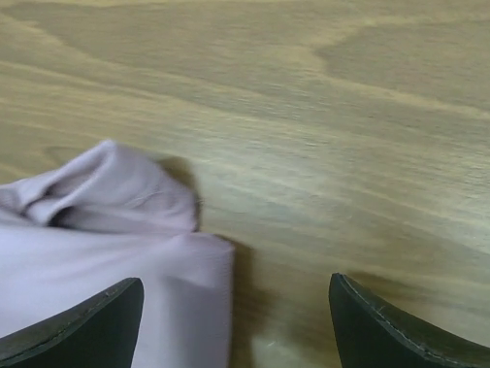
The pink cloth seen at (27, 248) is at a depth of 184 mm.
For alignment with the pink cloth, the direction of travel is left.
